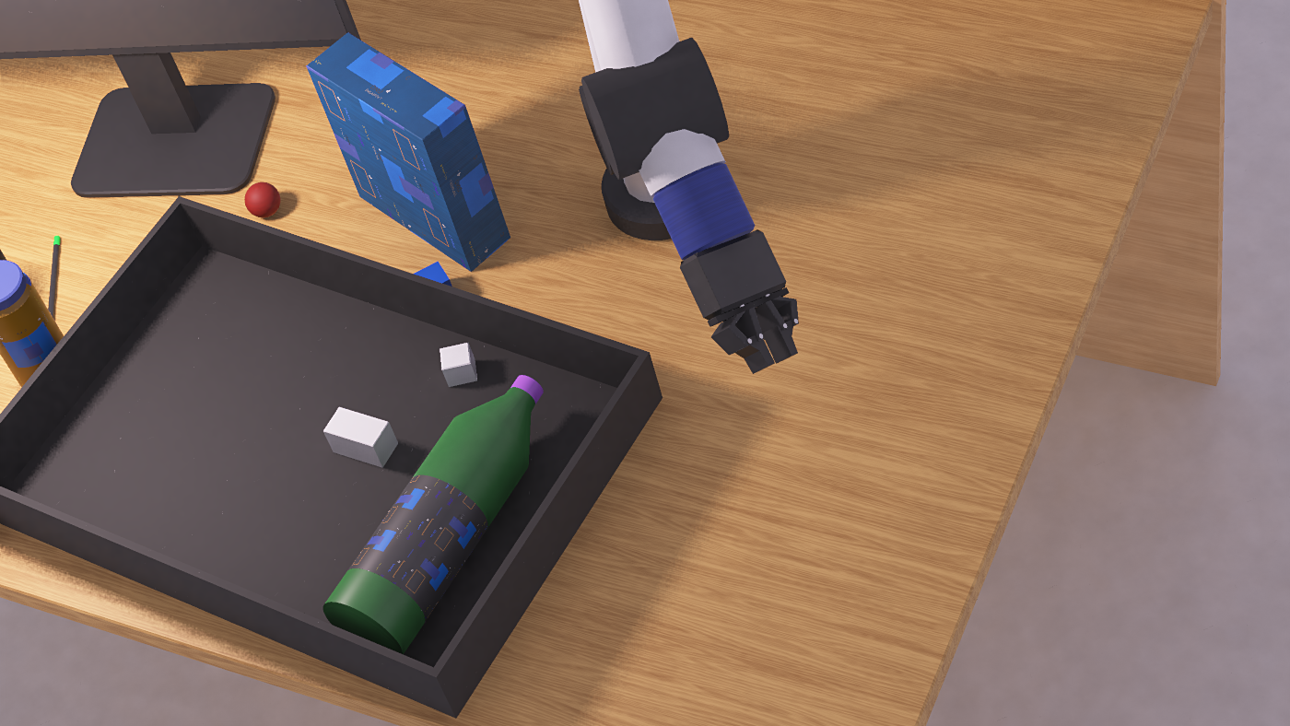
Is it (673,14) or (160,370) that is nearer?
(160,370)

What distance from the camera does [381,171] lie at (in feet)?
8.23

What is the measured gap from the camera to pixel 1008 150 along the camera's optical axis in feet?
8.15

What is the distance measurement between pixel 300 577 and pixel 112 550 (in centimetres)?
18.6

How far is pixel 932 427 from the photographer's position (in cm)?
228.1

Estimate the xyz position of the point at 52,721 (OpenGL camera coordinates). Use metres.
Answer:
(-0.787, -0.476, -3.108)

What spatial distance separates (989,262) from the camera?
2396mm

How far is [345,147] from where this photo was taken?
8.338 ft

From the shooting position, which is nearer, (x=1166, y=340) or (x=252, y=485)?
(x=252, y=485)

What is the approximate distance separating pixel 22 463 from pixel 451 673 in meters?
0.60

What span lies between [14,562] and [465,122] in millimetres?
641

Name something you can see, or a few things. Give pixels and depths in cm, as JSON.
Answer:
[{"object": "pen", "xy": [53, 275], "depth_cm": 261.9}, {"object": "box", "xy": [360, 437], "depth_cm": 235.0}]

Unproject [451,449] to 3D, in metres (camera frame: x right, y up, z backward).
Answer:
(-0.187, -0.083, -2.256)

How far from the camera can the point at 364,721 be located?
3019 mm

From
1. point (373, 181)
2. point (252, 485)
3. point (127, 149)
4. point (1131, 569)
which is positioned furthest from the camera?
point (1131, 569)

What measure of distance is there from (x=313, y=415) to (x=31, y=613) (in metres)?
0.98

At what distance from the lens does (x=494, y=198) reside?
2.48 meters

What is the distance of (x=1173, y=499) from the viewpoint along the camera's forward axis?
118.31 inches
